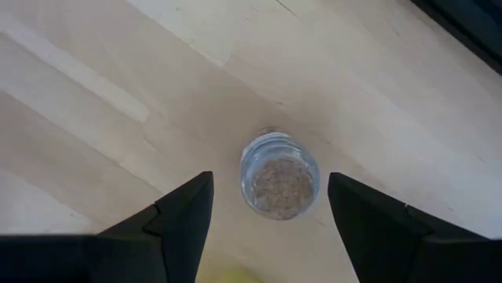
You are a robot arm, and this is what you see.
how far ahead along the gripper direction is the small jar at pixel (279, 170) It's 1.3 cm.
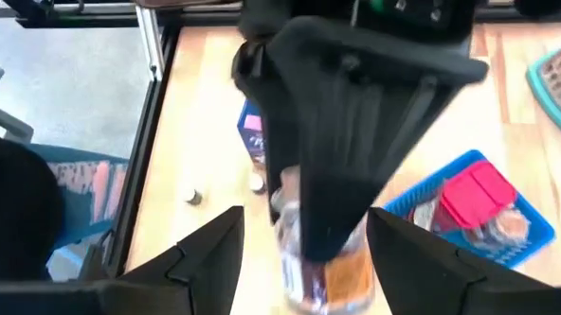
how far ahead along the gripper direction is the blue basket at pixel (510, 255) It's 15.9 cm.
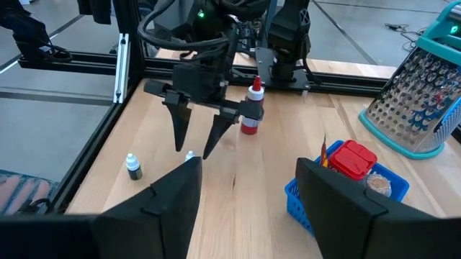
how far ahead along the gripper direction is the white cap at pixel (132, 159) It's 21.0 cm.
